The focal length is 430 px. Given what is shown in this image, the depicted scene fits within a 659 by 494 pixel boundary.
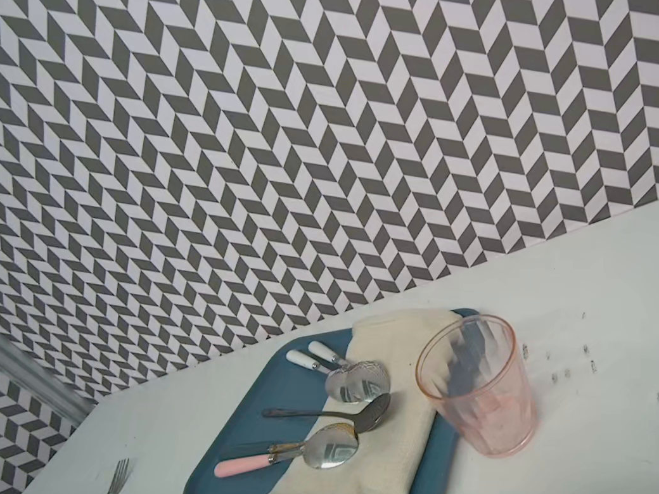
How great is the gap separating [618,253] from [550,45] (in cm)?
20.1

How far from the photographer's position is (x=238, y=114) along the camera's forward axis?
539mm

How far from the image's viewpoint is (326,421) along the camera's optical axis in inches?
15.79

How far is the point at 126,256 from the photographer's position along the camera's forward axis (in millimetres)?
697

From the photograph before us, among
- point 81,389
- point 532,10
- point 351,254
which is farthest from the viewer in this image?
point 81,389

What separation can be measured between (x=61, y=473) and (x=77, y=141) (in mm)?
430

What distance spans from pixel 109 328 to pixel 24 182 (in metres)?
0.24

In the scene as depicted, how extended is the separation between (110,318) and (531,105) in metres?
0.71

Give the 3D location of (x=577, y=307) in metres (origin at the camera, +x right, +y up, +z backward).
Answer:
(0.230, -0.052, -0.358)

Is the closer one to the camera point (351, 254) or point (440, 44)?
point (440, 44)

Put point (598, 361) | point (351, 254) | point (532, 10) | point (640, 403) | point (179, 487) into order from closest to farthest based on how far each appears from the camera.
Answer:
point (640, 403) → point (598, 361) → point (532, 10) → point (179, 487) → point (351, 254)

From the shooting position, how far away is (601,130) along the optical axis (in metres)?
0.43

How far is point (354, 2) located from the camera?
44.9 cm

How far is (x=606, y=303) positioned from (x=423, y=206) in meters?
0.24

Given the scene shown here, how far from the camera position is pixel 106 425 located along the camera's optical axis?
2.287 ft

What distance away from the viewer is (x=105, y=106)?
573 millimetres

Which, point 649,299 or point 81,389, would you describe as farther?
point 81,389

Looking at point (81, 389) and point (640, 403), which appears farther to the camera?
point (81, 389)

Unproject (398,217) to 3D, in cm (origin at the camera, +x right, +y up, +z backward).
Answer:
(9.3, 3.3, -54.8)

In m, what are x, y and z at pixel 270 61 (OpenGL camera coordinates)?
(-0.056, 0.181, -0.500)

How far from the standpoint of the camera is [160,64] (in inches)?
20.83

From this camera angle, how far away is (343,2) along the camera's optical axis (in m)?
0.45

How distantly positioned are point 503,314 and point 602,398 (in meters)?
0.14
